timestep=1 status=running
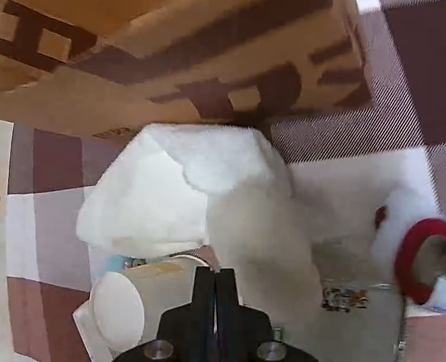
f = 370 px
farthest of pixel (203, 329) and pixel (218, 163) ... Pixel (218, 163)
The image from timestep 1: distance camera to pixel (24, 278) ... 409 mm
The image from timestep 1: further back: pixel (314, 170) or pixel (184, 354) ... Pixel (314, 170)
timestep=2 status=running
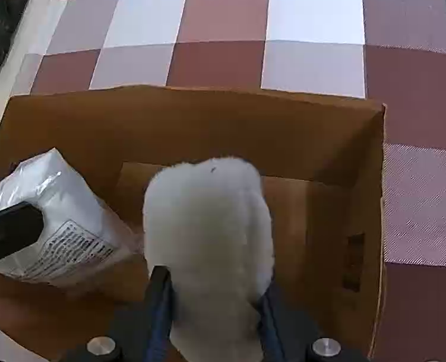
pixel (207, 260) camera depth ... 111 mm
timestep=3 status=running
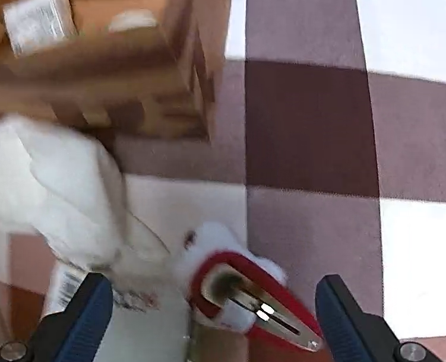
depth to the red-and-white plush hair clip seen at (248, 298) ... 195 mm
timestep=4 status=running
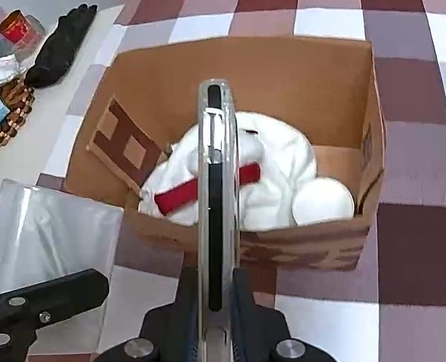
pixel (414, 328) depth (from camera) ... 251 mm
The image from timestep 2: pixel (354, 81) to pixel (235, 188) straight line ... 254 mm
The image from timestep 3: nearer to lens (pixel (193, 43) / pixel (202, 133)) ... Pixel (193, 43)
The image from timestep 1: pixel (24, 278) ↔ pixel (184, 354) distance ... 416 mm
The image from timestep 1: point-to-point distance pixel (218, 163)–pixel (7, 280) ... 402 mm
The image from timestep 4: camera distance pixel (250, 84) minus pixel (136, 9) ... -350 mm
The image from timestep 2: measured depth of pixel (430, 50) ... 291 mm
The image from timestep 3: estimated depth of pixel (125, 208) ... 248 mm
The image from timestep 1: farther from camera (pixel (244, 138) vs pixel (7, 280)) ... Pixel (7, 280)
